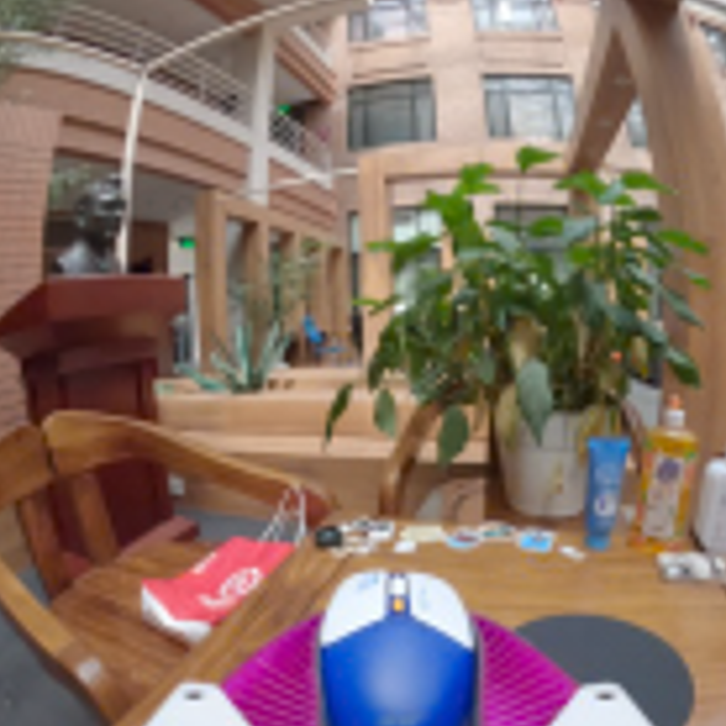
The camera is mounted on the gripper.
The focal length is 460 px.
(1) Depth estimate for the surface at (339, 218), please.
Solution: The depth is 7824 mm.
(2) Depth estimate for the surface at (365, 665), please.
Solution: The depth is 108 mm.
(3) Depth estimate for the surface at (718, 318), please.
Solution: The depth is 1296 mm.
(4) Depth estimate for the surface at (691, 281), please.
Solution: The depth is 800 mm.
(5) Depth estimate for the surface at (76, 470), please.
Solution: The depth is 862 mm.
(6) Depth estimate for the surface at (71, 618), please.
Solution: The depth is 642 mm.
